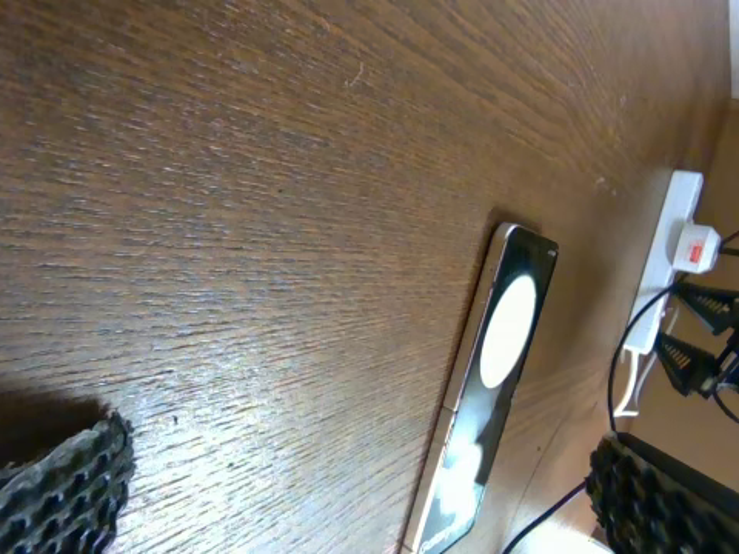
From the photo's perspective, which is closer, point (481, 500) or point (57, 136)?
point (57, 136)

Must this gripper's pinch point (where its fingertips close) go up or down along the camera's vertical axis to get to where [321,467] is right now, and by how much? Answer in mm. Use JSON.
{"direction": "down", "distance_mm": 26}

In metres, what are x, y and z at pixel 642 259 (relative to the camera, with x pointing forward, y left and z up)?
(0.521, -0.286, 0.018)

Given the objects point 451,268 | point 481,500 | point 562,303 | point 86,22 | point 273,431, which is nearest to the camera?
point 86,22

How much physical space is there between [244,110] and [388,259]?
6.9 cm

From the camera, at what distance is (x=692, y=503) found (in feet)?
0.232

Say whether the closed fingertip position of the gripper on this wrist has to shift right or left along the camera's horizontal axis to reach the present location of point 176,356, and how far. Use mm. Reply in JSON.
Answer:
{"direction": "left", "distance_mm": 40}

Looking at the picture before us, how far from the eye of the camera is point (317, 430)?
15.2 cm

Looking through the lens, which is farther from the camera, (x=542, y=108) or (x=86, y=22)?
(x=542, y=108)

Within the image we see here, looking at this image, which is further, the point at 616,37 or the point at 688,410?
the point at 688,410

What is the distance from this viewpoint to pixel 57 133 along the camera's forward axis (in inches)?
3.12

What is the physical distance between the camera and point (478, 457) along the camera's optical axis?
0.252 m

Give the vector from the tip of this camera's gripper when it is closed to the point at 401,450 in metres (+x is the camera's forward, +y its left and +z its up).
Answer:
(0.103, -0.013, -0.035)

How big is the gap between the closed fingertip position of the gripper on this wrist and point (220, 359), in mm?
42

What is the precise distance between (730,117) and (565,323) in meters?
0.714

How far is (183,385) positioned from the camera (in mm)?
110

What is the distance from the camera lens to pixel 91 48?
8.0 centimetres

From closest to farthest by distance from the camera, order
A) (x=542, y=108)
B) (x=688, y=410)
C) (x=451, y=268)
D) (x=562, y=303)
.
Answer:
(x=451, y=268) → (x=542, y=108) → (x=562, y=303) → (x=688, y=410)

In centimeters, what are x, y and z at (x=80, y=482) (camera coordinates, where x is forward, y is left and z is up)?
(8.0, 4.7, -3.3)

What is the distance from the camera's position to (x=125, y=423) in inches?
3.91

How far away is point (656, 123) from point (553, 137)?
0.236m

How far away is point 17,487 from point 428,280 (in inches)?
5.41

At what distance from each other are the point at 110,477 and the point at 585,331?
14.85 inches

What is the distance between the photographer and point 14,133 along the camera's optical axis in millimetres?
75

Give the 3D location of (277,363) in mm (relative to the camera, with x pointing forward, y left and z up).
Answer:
(131, 24, -23)

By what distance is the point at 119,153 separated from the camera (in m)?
0.088

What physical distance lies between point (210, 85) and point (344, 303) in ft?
0.232
